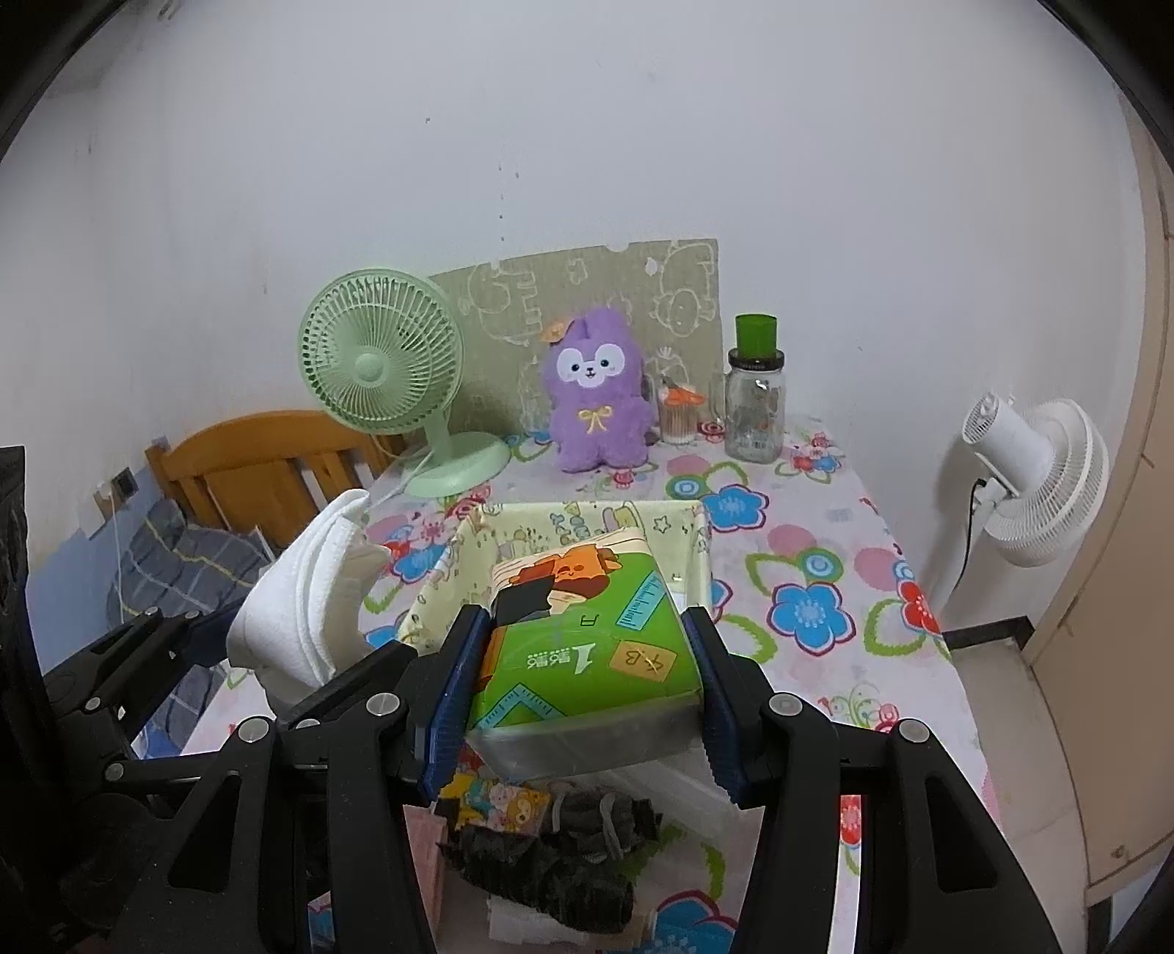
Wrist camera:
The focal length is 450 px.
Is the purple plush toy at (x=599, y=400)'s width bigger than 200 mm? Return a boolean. false
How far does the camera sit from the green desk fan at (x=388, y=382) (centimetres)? 47.5
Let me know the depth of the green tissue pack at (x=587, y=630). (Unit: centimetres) 10.4
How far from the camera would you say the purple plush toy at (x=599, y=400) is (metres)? 0.568
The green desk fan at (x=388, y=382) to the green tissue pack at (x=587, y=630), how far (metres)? 0.466
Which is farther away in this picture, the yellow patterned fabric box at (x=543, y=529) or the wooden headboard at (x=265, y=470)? wooden headboard
